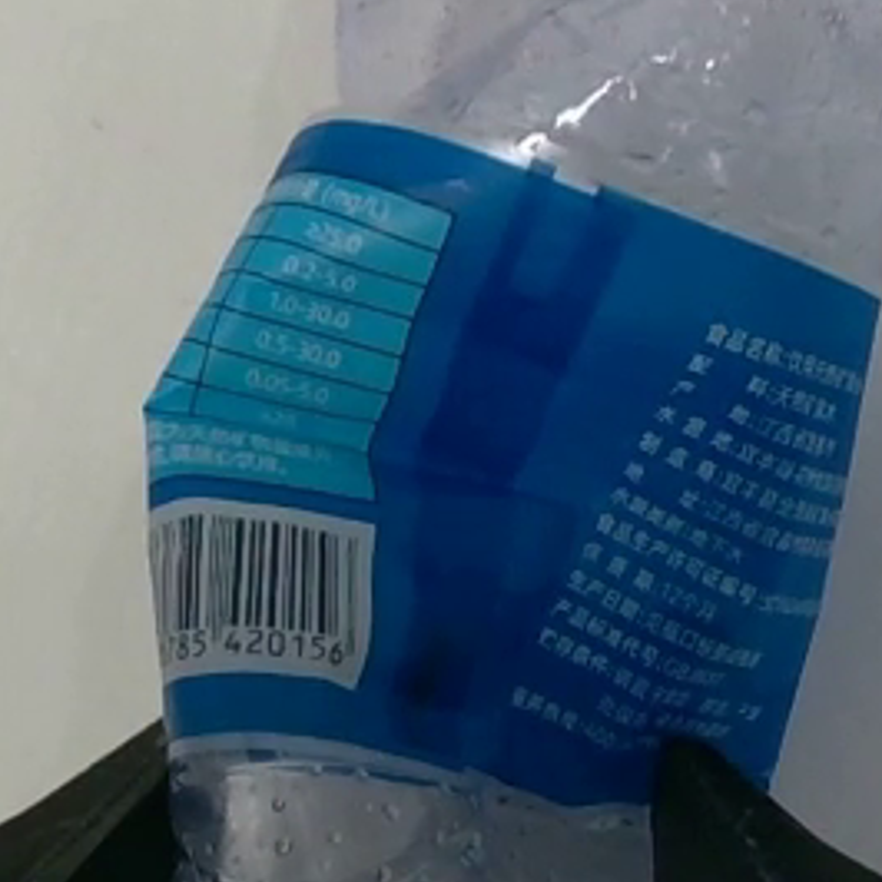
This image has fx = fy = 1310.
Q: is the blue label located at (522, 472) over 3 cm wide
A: Yes
